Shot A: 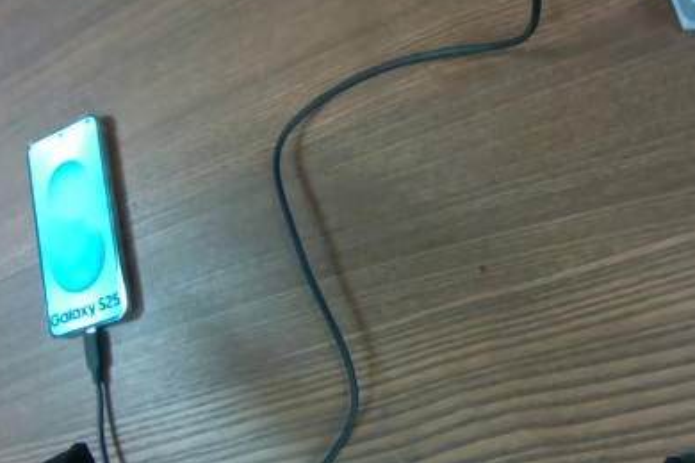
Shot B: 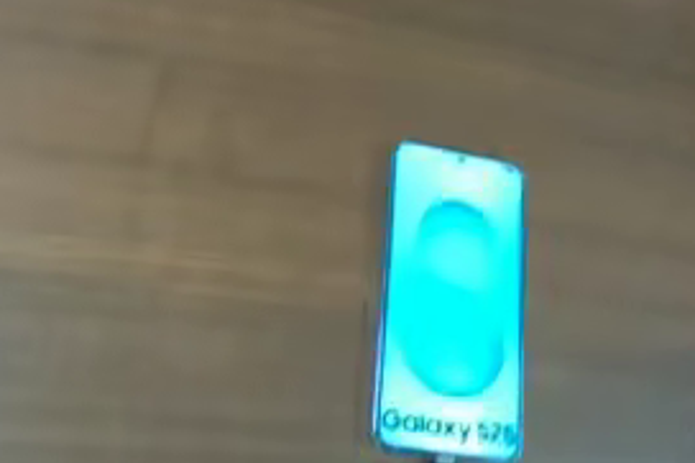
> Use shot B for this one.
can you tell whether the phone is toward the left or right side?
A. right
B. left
A.
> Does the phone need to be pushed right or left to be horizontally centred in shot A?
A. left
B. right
B.
